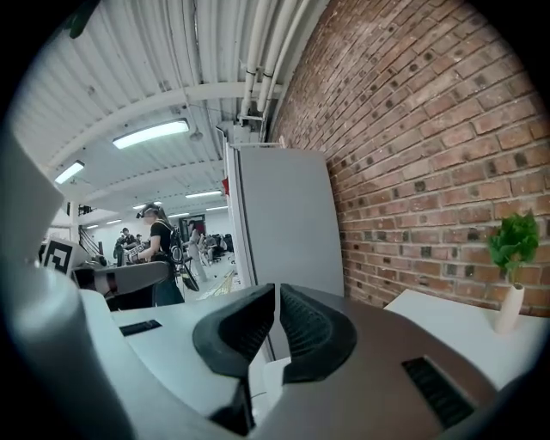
Give me the depth of the point at column 224, row 123. Measure in mm.
Somewhere near 1644 millimetres.

Give me the depth of the point at column 323, row 273. Measure in mm.
Somewhere near 642 millimetres.

Give me the depth of the point at column 286, row 223. Measure in mm.
Somewhere near 604 millimetres.

Give me the depth of the point at column 235, row 221. Measure in mm.
Somewhere near 534 millimetres.

Give me the depth of the point at column 191, row 166. Measure in mm.
Somewhere near 2635 millimetres.

Give me the depth of the point at column 344, row 235. Measure in mm.
Somewhere near 738 millimetres.

How far into the scene is the point at column 370, row 210, counting from the camera? Measure in mm.
Maybe 540 millimetres.

Estimate, in the real 3D scene, the distance from the point at column 370, row 210 to the point at column 235, row 221. Measure in mm.
My estimate is 630 millimetres.

